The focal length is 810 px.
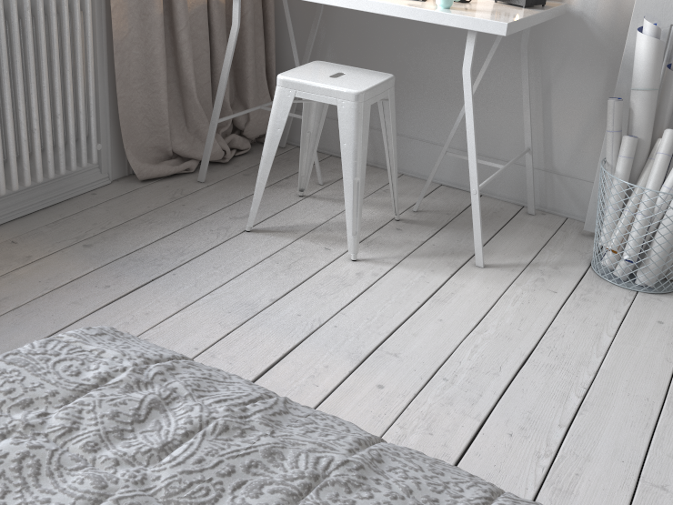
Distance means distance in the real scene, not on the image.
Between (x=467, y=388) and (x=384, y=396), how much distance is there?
0.21m

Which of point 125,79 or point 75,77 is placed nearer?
point 75,77

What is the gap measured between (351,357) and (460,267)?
2.24 feet

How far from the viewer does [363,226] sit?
2827 millimetres

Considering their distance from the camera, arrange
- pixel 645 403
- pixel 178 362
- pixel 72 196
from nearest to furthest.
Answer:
pixel 178 362, pixel 645 403, pixel 72 196

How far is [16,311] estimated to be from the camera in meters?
2.13

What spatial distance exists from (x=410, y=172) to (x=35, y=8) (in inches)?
62.3

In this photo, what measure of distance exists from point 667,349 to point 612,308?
0.23m

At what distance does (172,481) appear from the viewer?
750 mm

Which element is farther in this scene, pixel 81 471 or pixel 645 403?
pixel 645 403

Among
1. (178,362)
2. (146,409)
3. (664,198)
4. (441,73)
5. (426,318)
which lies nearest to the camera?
(146,409)

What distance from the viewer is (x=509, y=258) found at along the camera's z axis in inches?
106

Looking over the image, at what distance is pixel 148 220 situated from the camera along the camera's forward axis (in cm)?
272

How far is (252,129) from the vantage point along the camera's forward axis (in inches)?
132

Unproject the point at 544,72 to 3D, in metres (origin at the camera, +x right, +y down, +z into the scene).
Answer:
(0.76, -0.66, 2.92)

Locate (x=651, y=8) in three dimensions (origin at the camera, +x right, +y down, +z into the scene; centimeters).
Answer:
(100, -78, 253)

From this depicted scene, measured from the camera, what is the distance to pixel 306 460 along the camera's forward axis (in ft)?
2.61

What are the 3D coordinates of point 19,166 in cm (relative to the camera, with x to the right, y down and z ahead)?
(-98, -27, 250)

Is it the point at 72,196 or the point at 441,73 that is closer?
the point at 72,196

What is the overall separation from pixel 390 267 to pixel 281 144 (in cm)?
117

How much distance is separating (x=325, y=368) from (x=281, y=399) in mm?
1081

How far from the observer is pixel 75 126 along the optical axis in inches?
106

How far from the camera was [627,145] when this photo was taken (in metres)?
2.53
